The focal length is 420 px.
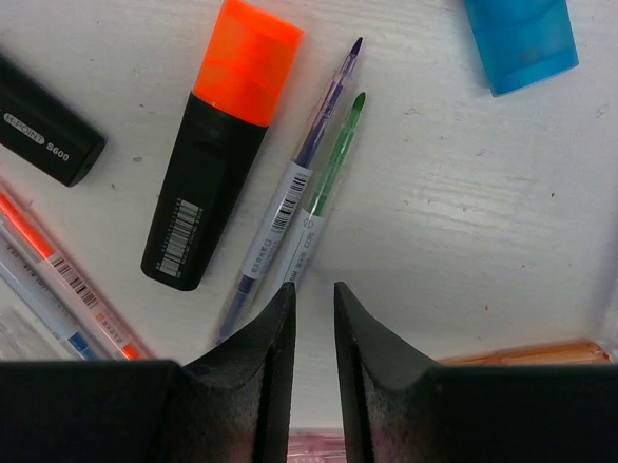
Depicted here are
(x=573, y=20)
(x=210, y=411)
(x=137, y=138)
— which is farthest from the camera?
(x=137, y=138)

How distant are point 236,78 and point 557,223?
127mm

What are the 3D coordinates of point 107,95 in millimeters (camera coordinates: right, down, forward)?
(-72, -48, 148)

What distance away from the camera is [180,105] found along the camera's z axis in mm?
148

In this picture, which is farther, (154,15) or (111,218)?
(111,218)

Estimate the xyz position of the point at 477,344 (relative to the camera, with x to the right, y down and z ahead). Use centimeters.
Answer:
(7.2, 4.8, 17.4)

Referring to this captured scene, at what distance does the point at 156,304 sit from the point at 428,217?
0.388 ft

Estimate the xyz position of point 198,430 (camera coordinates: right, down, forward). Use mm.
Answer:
(-11, 19, 40)

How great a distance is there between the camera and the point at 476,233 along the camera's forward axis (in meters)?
0.157

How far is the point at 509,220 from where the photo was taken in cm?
15.4

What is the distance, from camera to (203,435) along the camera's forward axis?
4.1 cm

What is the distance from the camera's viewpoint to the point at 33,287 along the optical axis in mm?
174

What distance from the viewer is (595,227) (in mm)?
153

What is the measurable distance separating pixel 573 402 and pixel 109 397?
0.037m

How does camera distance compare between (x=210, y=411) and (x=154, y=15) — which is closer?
(x=210, y=411)

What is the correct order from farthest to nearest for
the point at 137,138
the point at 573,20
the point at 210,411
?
the point at 137,138, the point at 573,20, the point at 210,411

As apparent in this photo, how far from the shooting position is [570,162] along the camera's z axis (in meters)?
0.145

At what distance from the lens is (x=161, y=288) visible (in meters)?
0.175

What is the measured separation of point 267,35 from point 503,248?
0.115 meters

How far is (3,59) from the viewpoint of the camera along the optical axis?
0.142m

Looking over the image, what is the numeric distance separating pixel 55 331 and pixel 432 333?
0.531 ft

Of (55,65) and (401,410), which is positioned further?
(55,65)

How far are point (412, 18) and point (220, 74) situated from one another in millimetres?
64
